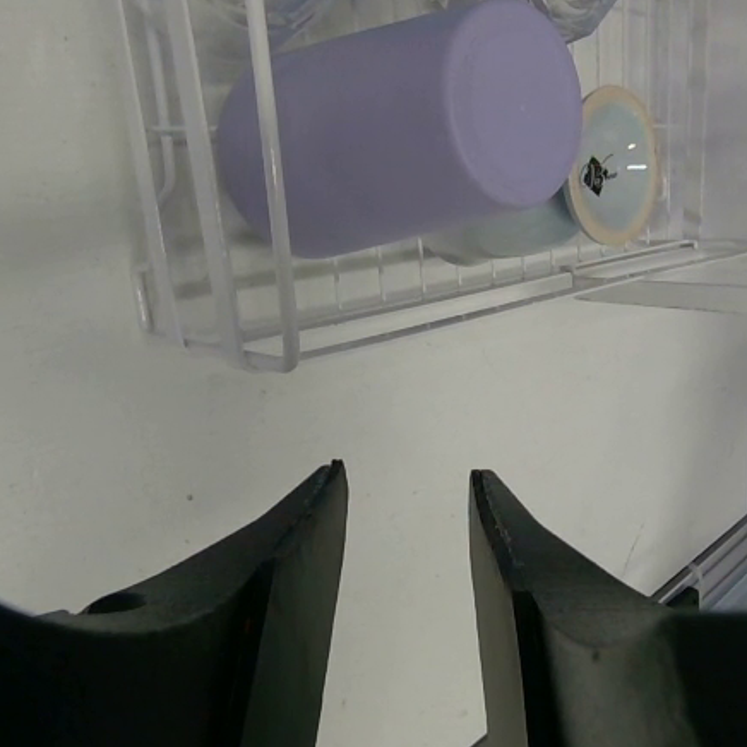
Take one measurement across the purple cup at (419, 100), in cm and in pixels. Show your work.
Physical span ~ 6.2 cm
Edges: (400, 23), (450, 225)
Span in pixels = sqrt((450 - 400)**2 + (225 - 23)**2) = 208 px
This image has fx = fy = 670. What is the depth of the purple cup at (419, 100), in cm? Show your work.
Depth = focal length * physical span / span in pixels = 670 * 6.2 / 208 = 20.0 cm
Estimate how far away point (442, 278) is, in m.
0.422
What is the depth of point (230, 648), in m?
0.069
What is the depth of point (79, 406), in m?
0.297
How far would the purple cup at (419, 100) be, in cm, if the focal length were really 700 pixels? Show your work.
Depth = focal length * physical span / span in pixels = 700 * 6.2 / 208 = 20.9 cm
